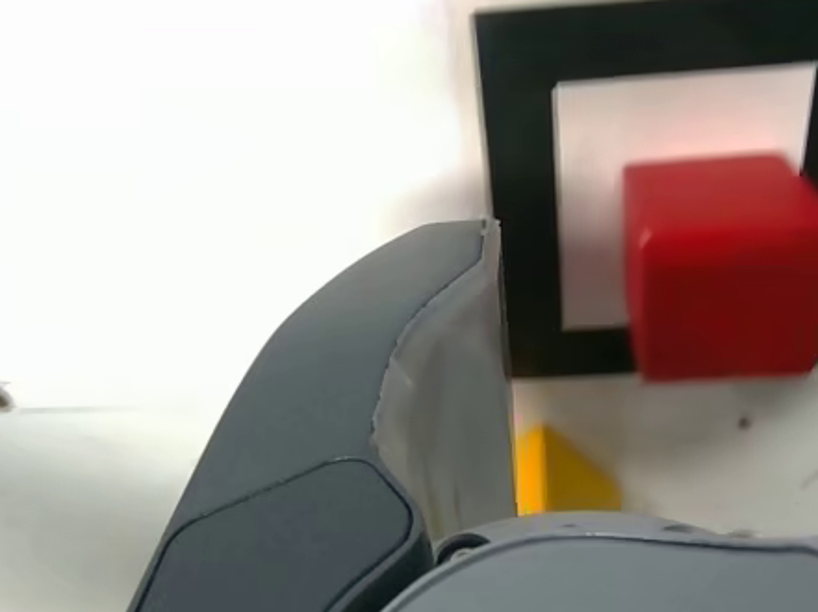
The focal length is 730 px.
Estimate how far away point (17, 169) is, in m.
0.188
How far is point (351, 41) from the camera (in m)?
0.169
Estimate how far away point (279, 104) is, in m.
0.177
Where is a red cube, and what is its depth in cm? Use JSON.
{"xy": [731, 238], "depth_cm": 15.0}
